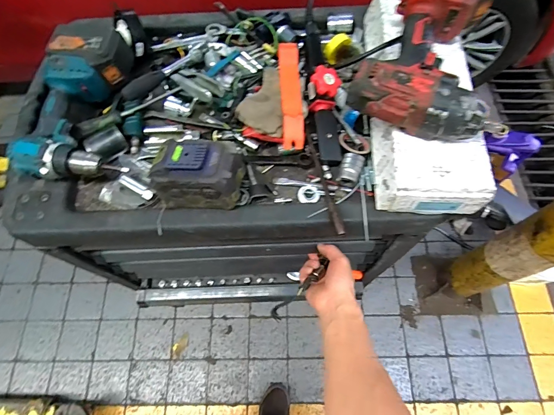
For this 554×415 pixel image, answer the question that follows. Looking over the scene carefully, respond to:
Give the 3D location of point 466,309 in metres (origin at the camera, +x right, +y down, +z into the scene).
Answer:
(0.773, 0.418, 1.374)

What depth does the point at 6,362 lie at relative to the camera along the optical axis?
53.29 inches

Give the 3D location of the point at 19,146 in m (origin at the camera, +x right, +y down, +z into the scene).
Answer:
(-0.379, -0.090, 0.497)

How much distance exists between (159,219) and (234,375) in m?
1.016

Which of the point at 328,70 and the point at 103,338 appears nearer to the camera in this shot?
the point at 328,70

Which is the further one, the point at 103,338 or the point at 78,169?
the point at 103,338

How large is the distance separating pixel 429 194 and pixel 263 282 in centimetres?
53.0

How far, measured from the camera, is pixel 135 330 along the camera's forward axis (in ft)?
4.545

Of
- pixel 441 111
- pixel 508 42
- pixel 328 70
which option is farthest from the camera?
pixel 508 42

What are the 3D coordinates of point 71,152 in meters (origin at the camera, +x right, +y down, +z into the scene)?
(-0.303, -0.081, 0.497)

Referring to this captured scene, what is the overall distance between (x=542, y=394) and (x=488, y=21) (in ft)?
4.932

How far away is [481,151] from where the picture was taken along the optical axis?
0.456 metres

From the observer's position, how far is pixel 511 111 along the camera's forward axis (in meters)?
2.064

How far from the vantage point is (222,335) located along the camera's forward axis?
4.465 feet

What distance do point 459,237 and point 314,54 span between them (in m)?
1.235

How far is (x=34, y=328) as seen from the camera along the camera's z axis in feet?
4.629

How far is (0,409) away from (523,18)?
8.409ft

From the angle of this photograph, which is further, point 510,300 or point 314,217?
point 510,300

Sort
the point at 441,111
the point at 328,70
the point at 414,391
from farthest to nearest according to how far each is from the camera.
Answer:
1. the point at 414,391
2. the point at 328,70
3. the point at 441,111

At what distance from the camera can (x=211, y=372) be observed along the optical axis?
4.309ft

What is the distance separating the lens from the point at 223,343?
1351 mm

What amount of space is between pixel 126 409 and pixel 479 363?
53.46 inches

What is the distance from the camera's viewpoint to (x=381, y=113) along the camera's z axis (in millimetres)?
452
